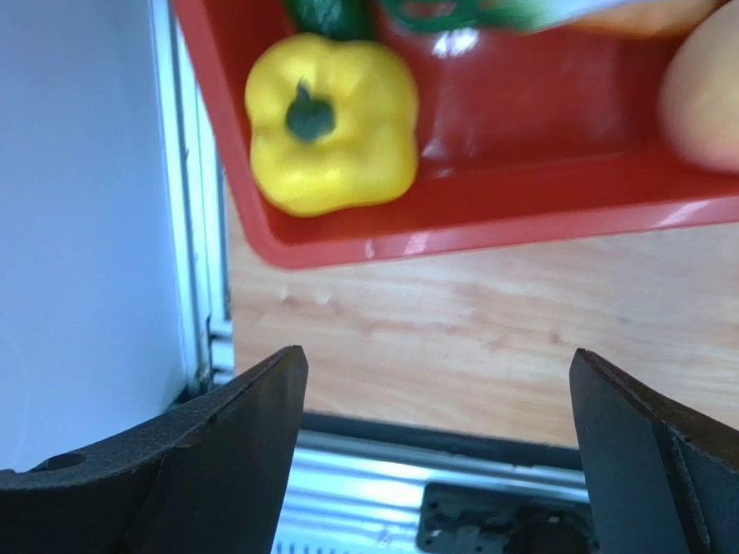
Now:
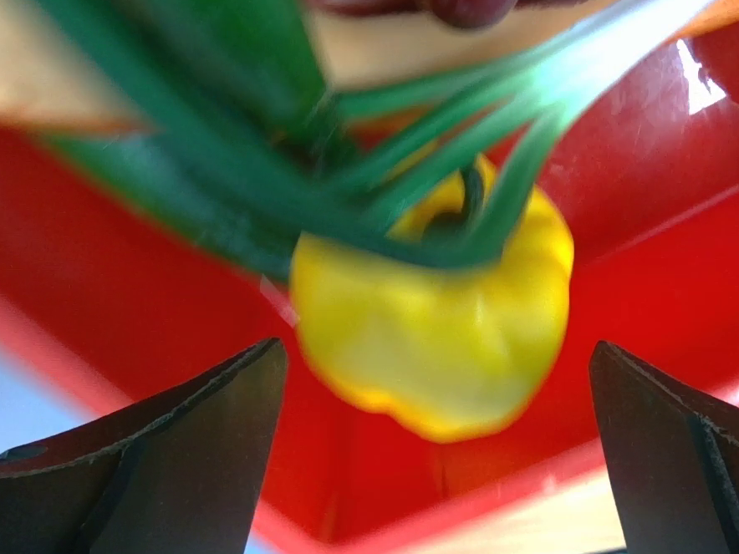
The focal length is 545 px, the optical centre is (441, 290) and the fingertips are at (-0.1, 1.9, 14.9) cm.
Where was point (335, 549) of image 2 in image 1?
[285, 245]
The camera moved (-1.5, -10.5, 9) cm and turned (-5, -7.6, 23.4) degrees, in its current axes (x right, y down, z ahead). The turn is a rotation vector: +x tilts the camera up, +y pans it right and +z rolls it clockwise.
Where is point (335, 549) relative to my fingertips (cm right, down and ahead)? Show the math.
In image 1: (285, 245)
Lens distortion: small
With the camera's turn undone = (285, 245) rotated by (5, 7.6, -23.4) degrees = (344, 250)
Parallax in y = 250 - 549 = -299 px
Pixels from centre = 250 - 290 = -40 px
Depth = (focal length * move down - pixels from centre * move ahead) / parallax = (545 * (-10.5) - (-40) * 9) / (-299) = (-5722.5 - (-360)) / (-299) = -5362.5 / (-299) = 17.9 cm
Right of the camera = (x - centre x) * depth / focal length = (335 - 441) * 17.9 / 545 = -3.5 cm
Down from the camera = (y - centre y) * depth / focal length = (549 - 290) * 17.9 / 545 = 8.5 cm
Offset = (right, down, depth) - fingertips = (-3.5, 8.5, 17.9) - (-0.1, 1.9, 14.9) = (-3.4, 6.6, 3.0) cm
Would the fingertips close on that exact spot? no
